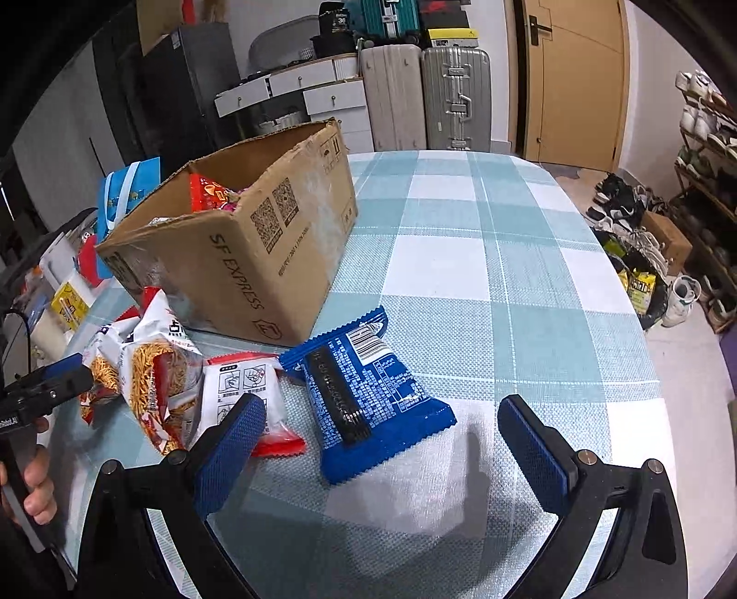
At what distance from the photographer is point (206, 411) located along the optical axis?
0.124 m

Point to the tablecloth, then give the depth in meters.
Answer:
[507, 276], 0.192 meters

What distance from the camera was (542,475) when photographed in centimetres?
6.7

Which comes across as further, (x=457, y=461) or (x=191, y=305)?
(x=191, y=305)

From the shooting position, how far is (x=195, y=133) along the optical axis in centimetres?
139.0

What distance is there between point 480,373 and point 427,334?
39 mm

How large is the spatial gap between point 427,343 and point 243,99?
201.5 centimetres

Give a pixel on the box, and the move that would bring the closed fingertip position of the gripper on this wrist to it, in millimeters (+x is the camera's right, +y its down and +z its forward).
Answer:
(258,248), offset (-56, -68, -15)

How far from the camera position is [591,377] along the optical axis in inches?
5.16

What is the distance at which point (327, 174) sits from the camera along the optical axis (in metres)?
0.176

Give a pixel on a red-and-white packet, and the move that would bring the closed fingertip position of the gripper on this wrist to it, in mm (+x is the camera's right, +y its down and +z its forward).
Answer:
(238, 378), offset (-77, -5, 5)

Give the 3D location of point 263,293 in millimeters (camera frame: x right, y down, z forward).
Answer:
(-58, -13, 130)

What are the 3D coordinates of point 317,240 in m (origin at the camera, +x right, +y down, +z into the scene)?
(-0.041, -0.050, 0.173)

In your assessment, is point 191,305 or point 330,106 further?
point 330,106

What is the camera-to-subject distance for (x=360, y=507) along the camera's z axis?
109mm

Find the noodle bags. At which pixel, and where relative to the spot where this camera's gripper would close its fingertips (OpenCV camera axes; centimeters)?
(147, 369), offset (-11.1, -1.3, -3.2)

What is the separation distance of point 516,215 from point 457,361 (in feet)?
0.595

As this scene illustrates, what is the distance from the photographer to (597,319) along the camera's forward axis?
0.511 feet

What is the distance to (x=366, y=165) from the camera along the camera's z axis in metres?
0.375

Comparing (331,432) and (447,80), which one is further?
(447,80)

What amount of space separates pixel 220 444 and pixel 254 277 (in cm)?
7.7

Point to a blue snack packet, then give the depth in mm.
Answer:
(369,396), 124 mm
